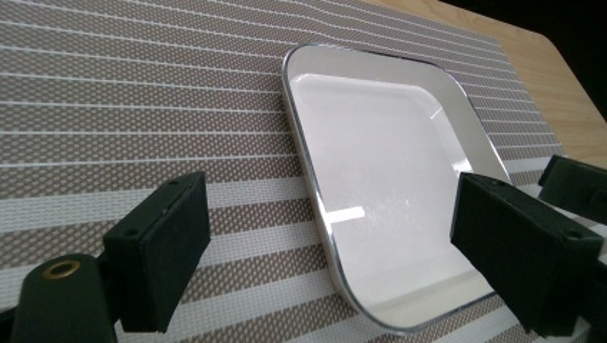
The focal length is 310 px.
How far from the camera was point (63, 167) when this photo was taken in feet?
0.366

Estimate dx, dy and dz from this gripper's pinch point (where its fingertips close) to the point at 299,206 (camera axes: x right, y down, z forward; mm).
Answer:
(-11, 9, 35)

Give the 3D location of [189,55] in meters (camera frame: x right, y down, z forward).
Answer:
(-0.057, -0.059, 0.156)

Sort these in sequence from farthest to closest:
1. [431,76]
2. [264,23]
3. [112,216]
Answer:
1. [431,76]
2. [264,23]
3. [112,216]

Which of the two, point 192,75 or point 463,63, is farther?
point 463,63

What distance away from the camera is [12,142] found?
0.354ft

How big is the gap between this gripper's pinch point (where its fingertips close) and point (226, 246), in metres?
0.048

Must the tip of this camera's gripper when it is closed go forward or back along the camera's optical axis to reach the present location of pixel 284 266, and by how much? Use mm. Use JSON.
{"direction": "forward", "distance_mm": 20}

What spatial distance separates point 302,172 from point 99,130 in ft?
0.287

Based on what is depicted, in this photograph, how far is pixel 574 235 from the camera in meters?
0.062

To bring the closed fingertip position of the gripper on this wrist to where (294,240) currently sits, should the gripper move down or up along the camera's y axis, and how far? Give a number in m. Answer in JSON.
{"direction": "down", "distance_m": 0.024}

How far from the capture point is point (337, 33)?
8.63 inches

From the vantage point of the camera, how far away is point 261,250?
13.2 cm

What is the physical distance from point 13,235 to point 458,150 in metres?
0.244

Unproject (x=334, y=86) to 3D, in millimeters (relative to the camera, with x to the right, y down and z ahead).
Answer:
(19, -53, 194)

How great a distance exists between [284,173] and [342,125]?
2.10 inches

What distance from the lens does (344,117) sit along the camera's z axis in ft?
0.613

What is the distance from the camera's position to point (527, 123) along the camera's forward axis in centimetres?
29.7

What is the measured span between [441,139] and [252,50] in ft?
0.469

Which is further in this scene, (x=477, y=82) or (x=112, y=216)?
(x=477, y=82)

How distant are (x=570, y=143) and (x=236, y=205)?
36.4 centimetres

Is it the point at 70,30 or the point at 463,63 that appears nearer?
the point at 70,30

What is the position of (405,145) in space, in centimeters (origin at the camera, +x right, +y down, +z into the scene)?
(6.6, -1.7, 20.2)

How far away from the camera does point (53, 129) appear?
0.378 ft

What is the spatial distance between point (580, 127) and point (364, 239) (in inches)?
14.00

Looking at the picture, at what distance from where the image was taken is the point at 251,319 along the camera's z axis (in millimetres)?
119

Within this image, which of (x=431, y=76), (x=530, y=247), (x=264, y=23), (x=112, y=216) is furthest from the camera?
(x=431, y=76)
